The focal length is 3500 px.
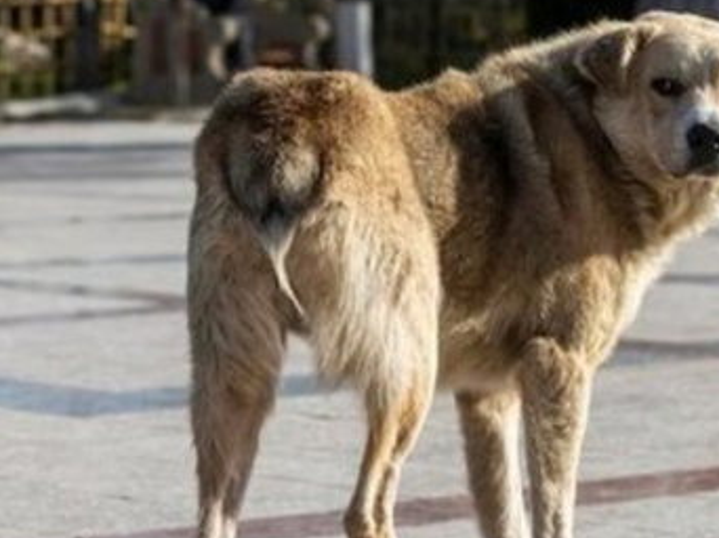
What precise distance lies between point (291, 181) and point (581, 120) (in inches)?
37.7

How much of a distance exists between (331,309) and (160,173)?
16455 millimetres

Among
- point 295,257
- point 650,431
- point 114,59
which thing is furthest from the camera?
point 114,59

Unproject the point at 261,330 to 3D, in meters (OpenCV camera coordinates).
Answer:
(-0.18, 0.11, 6.28)

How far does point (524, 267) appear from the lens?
6810 mm

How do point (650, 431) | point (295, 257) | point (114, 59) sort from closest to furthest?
point (295, 257) → point (650, 431) → point (114, 59)

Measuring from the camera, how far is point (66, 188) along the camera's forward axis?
21.0 metres

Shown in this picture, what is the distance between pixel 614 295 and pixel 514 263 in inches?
10.2

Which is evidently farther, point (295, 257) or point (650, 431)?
point (650, 431)

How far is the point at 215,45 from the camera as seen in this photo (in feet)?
110

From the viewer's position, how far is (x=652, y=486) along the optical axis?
29.5ft

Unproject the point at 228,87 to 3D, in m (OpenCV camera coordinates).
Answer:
(-0.24, -0.33, 6.42)

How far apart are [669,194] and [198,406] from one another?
1168 millimetres

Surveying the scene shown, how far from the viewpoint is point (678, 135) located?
6.73 m

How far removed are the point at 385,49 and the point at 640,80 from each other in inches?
1314

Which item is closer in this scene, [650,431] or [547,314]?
[547,314]

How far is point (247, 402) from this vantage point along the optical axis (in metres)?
6.30

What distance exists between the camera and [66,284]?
1429 centimetres

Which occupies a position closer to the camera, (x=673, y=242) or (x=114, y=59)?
(x=673, y=242)

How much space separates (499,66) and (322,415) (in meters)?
3.47

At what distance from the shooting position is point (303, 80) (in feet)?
21.0

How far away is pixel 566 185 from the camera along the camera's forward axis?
688 cm

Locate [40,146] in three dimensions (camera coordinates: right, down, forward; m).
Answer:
(-2.40, -0.93, 26.28)
